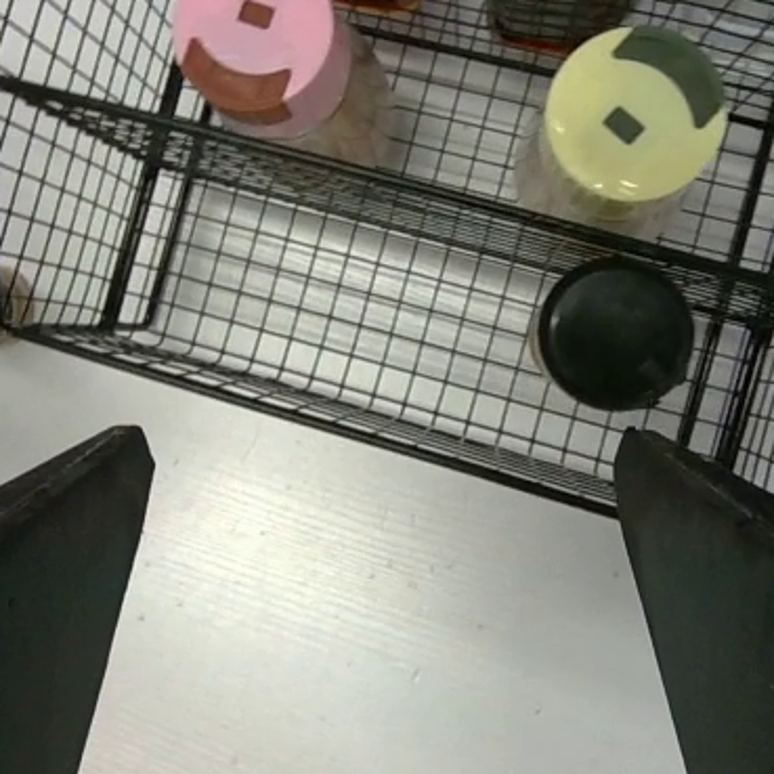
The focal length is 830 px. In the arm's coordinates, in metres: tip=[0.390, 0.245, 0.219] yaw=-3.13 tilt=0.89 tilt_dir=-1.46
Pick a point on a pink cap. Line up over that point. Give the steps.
Pink cap: pixel (261, 40)
Going straight down, the gripper lands at: (450, 387)
Error right in the image ≈ -0.042 m
Error up in the image ≈ 0.102 m
Image right, in the arm's axes = (cos(yaw), sin(yaw)) = (cos(-3.13), sin(-3.13)) = (-1.000, -0.012)
Image up, in the arm's axes = (-sin(yaw), cos(yaw)) = (0.012, -1.000)
Move = error right * image right + error up * image up = -0.042 * (-1.000, -0.012) + 0.102 * (0.012, -1.000) = (0.043, -0.101) m
Goal = tip + move = (0.390, 0.245) + (0.043, -0.101) = (0.433, 0.144) m
Length of the move = sqrt(0.043^2 + (-0.101)^2) = 0.110 m
Lined up before the move (within 0.02 m)? 0.110 >= 0.02, so no
